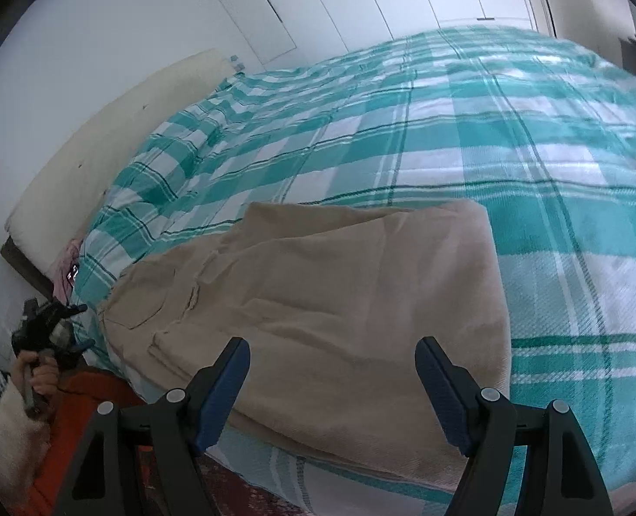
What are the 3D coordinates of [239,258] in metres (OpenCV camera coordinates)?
(-0.097, 0.001, 0.323)

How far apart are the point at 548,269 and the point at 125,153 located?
1.31 meters

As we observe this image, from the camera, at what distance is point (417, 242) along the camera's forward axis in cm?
19.9

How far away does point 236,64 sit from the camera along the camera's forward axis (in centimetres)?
162.4

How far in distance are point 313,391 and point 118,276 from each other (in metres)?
0.58

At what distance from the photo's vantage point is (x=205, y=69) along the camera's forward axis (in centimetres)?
122.8

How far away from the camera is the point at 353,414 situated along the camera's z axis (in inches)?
4.79

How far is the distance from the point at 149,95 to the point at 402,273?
1.45 m

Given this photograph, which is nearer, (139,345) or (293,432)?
(293,432)

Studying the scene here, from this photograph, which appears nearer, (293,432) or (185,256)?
(293,432)

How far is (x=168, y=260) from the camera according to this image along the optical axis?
41.1 cm

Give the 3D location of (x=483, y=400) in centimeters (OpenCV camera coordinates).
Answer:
(4.9, 4.2, 6.0)

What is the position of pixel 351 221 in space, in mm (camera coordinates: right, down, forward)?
(33, -36, 264)

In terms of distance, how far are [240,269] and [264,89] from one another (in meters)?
1.18

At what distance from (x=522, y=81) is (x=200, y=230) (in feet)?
2.30

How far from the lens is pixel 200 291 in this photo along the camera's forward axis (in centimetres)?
31.1

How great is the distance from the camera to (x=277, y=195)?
41.1 cm

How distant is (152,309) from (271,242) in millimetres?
203

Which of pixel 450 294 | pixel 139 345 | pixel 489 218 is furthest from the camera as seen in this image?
pixel 139 345

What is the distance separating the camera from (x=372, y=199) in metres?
0.29

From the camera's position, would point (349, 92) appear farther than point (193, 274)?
Yes

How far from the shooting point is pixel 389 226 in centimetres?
21.8

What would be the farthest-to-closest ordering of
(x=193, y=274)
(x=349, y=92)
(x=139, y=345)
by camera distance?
(x=349, y=92) → (x=193, y=274) → (x=139, y=345)
